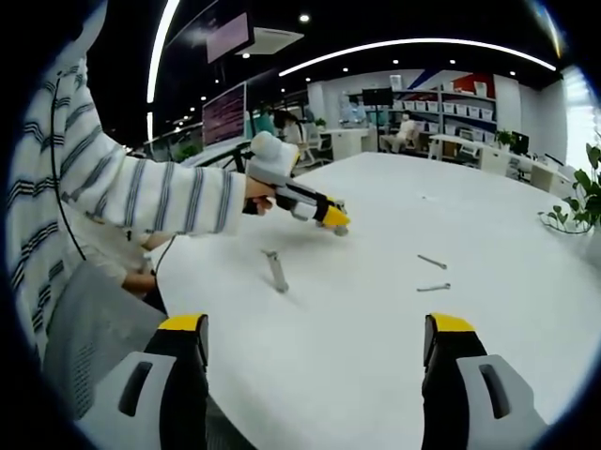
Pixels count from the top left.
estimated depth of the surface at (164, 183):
22 cm
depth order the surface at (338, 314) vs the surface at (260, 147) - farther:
The surface at (260, 147)
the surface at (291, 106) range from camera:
514 cm
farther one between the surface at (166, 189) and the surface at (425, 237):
The surface at (425, 237)
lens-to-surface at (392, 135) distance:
384 cm
